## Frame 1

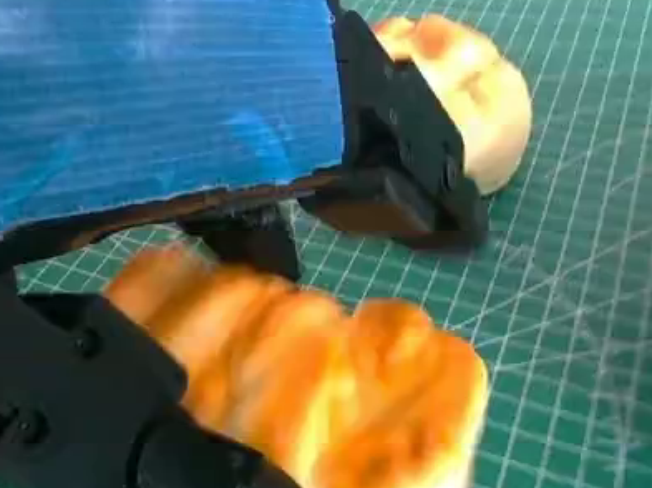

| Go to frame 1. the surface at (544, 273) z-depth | 21.1 cm |
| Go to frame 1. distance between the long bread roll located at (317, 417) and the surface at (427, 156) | 5.9 cm |
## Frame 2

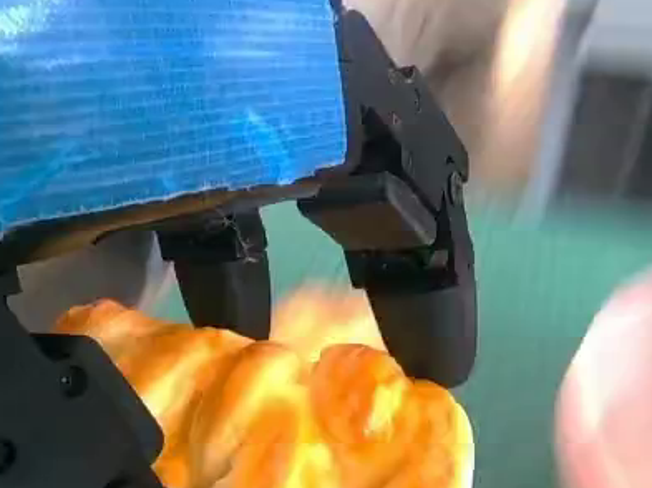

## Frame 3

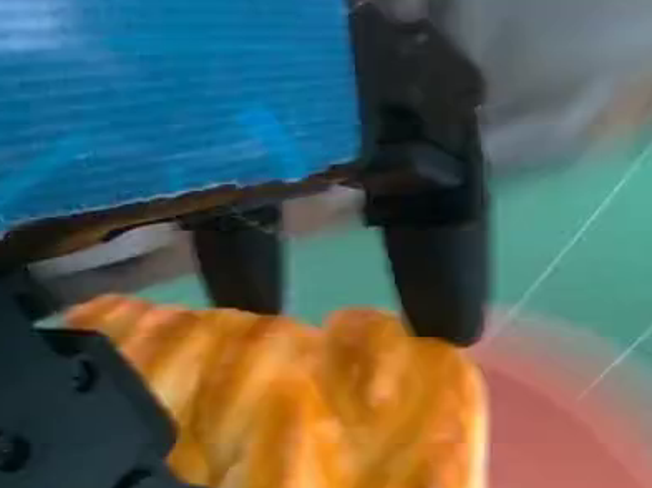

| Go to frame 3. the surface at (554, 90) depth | 100.9 cm |
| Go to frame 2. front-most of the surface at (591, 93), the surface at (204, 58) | The surface at (204, 58) |
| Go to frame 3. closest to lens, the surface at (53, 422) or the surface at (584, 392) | The surface at (53, 422) |
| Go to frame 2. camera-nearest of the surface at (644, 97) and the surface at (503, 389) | The surface at (503, 389) |
